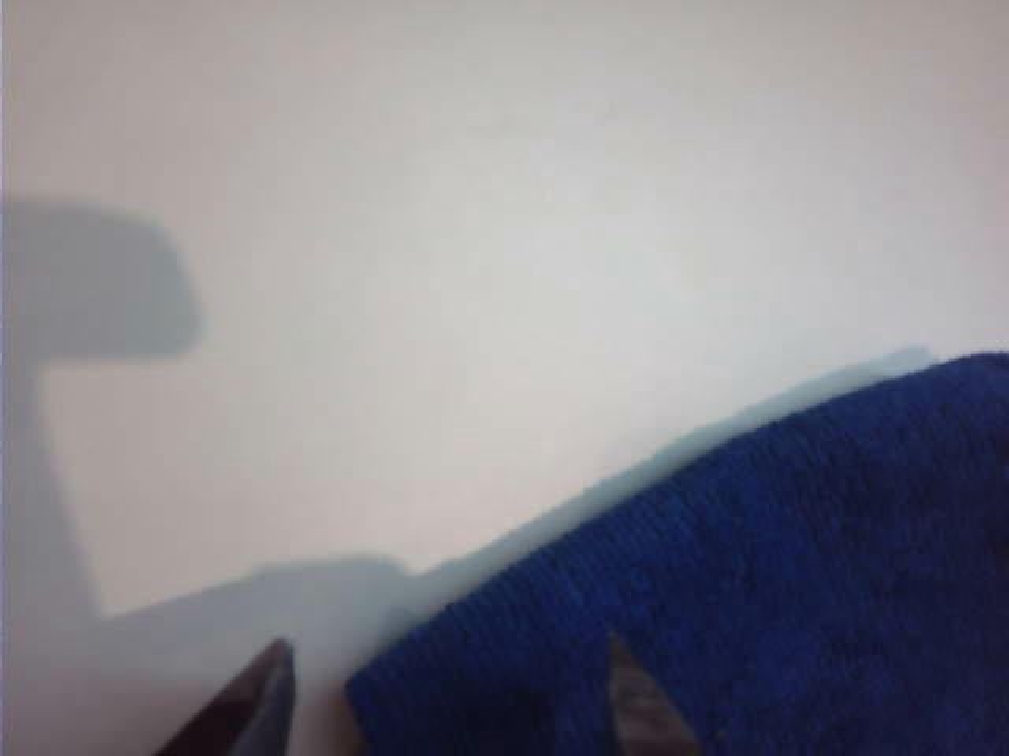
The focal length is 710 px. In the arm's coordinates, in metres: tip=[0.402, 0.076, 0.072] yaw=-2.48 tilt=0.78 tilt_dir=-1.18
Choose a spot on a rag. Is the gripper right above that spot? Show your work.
Rag: pixel (757, 585)
Spot straight below the gripper: (419, 642)
Gap right in the picture: about 0.064 m
Gap up in the picture: about 0.010 m
Picture right, in the arm's axes = (cos(yaw), sin(yaw)) = (cos(-2.48), sin(-2.48)) = (-0.789, -0.614)
Picture up, in the arm's axes = (-sin(yaw), cos(yaw)) = (0.614, -0.789)
Move = gap right * picture right + gap up * picture up = 0.064 * (-0.789, -0.614) + 0.010 * (0.614, -0.789) = (-0.044, -0.047) m
Goal = tip + move = (0.402, 0.076) + (-0.044, -0.047) = (0.358, 0.029) m
Length of the move = sqrt((-0.044)^2 + (-0.047)^2) = 0.064 m
Lined up (within 0.02 m)? 0.064 >= 0.02, so no
